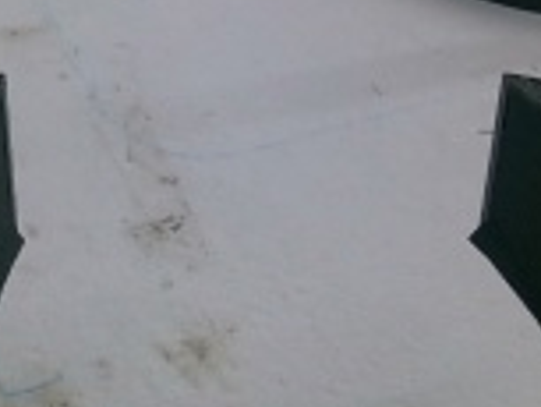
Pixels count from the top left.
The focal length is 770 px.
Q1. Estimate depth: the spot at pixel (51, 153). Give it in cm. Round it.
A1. Around 22 cm.

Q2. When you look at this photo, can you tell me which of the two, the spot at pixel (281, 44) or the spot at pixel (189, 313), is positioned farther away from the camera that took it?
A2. My answer is the spot at pixel (281, 44).

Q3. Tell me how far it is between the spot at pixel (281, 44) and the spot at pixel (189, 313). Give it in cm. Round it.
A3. About 12 cm, straight-line.

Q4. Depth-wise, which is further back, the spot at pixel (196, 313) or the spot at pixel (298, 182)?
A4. That's the spot at pixel (298, 182).

